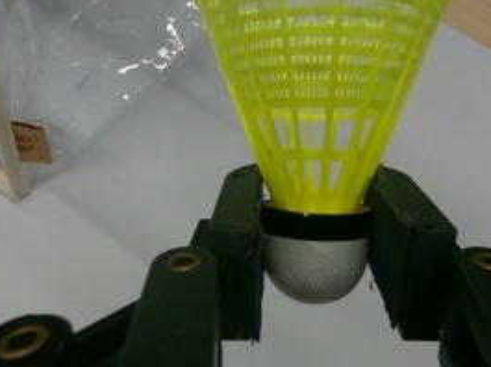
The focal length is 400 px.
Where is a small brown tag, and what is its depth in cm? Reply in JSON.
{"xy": [28, 132], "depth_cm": 23.6}
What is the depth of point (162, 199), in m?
0.27
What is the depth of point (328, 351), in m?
0.24
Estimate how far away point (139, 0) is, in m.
0.34
